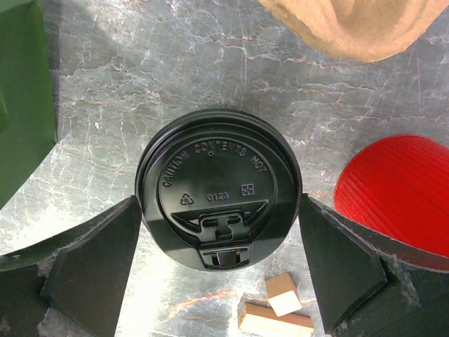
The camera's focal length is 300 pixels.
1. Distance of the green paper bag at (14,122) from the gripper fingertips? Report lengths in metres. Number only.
0.140
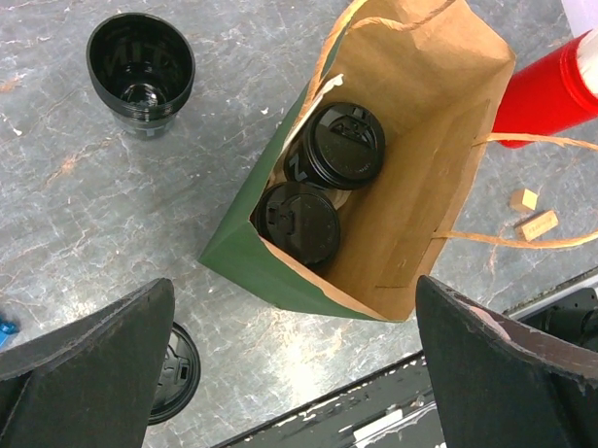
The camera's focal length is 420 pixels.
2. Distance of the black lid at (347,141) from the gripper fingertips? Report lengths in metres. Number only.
0.293
